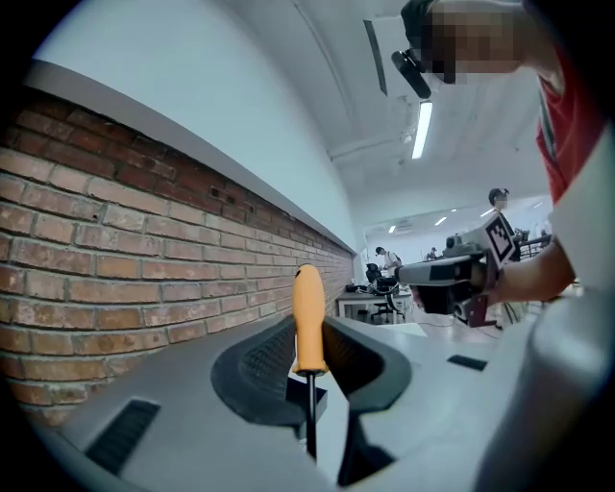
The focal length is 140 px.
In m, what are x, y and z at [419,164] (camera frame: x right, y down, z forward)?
(2.711, -2.001, 2.732)

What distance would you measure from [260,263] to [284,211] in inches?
15.80

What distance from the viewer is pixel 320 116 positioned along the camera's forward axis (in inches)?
66.07

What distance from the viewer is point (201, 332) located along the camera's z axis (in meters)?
0.347

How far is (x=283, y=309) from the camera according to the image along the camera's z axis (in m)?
0.740

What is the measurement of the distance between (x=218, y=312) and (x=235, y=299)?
0.279 feet

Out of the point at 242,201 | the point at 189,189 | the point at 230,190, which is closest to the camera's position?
the point at 189,189

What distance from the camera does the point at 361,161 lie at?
8.399ft

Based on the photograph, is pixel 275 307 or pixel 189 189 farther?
pixel 275 307

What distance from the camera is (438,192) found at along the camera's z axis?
258.9cm

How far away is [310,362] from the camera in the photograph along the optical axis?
0.274 feet

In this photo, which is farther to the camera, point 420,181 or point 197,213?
point 420,181

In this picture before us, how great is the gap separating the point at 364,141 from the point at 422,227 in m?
3.387

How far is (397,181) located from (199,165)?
381.4 centimetres

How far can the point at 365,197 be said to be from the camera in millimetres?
3278

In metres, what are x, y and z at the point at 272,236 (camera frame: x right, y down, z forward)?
(-0.187, -0.055, 0.759)

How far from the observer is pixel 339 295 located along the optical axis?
1805 mm

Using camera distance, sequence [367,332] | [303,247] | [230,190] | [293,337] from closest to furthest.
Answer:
[367,332] < [293,337] < [230,190] < [303,247]

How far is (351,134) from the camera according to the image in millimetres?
1990

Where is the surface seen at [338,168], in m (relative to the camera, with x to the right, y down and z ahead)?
(0.643, -1.621, 2.749)

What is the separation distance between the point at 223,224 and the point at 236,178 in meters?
0.184

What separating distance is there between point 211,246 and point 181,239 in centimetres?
10.7

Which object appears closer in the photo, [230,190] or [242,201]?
[230,190]
